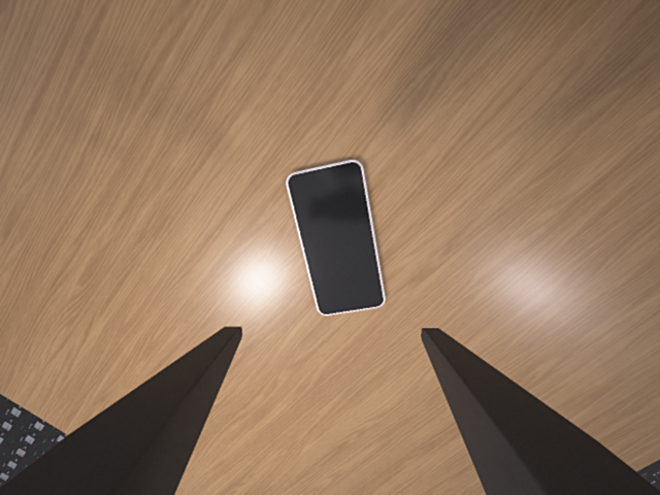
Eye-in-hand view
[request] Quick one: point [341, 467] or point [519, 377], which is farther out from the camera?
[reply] point [341, 467]
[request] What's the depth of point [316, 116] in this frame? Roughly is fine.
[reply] approx. 0.25 m
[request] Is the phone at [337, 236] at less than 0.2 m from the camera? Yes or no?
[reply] no
